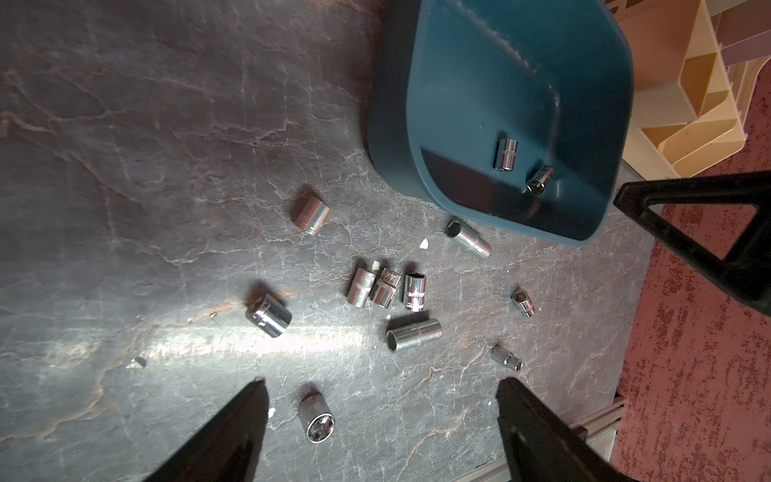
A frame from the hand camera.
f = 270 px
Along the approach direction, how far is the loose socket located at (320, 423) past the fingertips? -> 4.5 centimeters
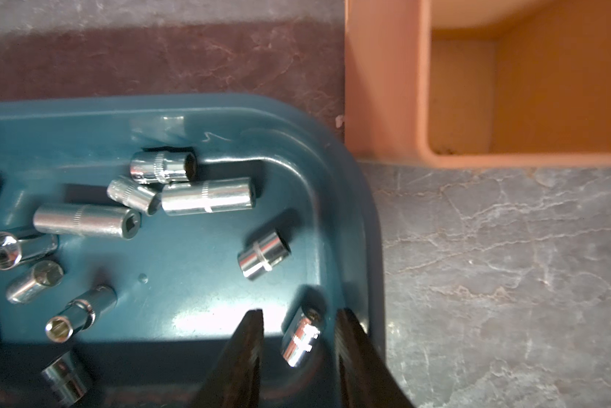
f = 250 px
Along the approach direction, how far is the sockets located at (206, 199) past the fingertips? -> 5.1 centimeters
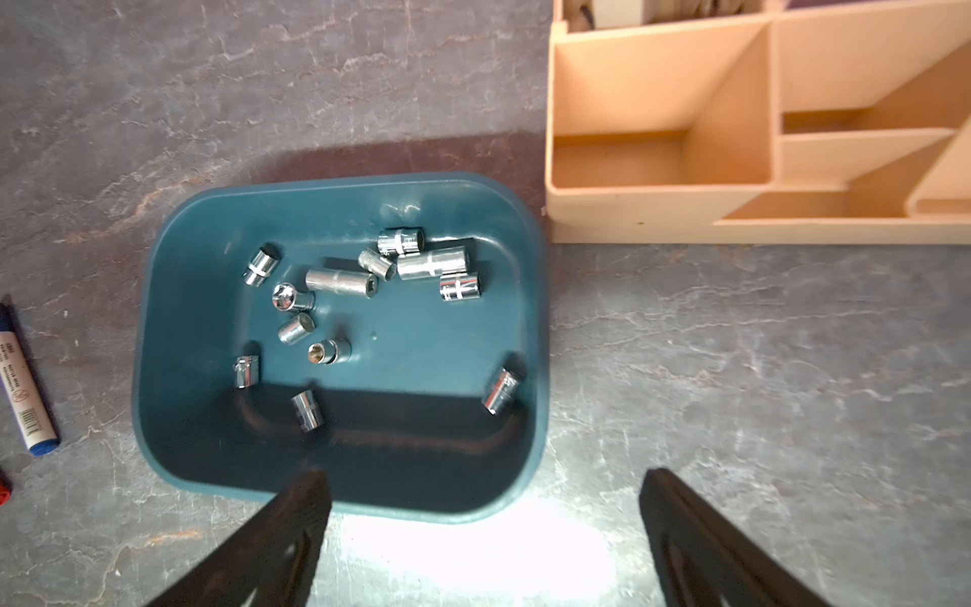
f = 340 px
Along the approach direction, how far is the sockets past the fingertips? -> 15.5 centimeters
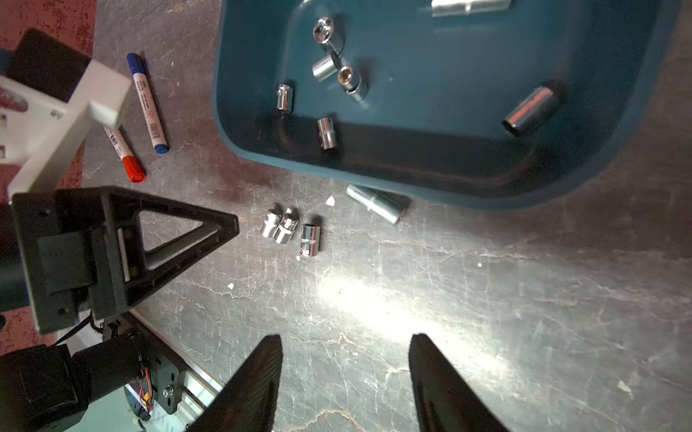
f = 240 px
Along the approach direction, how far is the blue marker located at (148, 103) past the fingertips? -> 28.9 centimeters
